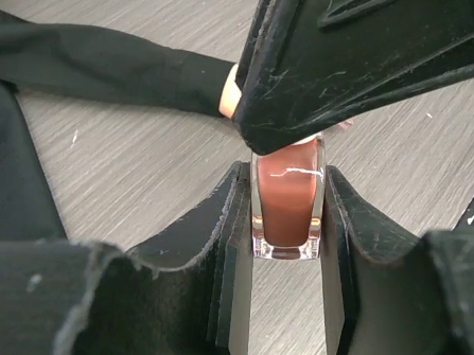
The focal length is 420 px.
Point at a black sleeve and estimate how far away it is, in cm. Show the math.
Pixel: (76, 60)
Opposite edges: (82, 97), (95, 26)
Span in the image = √((95 − 82)² + (97 − 26)²) = 72 px
True span ≈ 8.0 cm
Depth = focal length × true span ÷ span in the image = 420 × 8.0 ÷ 72 = 46.7 cm
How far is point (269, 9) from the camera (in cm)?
9.6
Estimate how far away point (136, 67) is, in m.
0.452
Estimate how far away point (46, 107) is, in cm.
46.4
